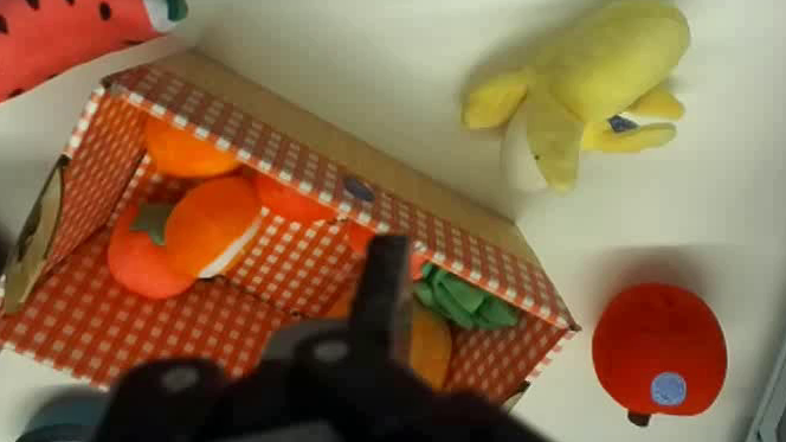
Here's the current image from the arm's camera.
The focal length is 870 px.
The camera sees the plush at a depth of 20 inches.
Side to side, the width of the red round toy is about 3 inches.
